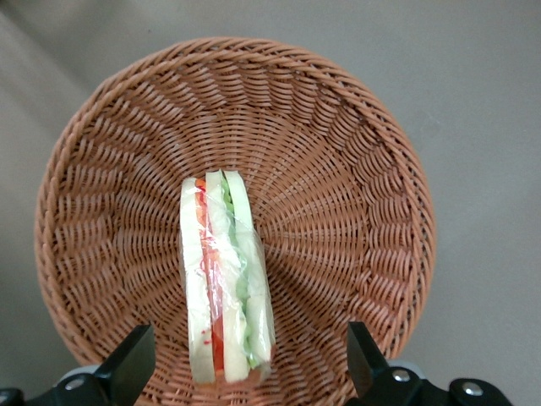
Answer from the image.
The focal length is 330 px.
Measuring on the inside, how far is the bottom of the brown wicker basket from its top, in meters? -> about 0.04 metres
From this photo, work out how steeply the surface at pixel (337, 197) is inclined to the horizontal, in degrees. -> about 6 degrees
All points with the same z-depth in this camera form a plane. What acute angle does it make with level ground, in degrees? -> about 3 degrees
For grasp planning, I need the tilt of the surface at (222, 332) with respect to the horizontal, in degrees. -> about 16 degrees
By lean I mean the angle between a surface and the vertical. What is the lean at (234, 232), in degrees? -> about 50 degrees
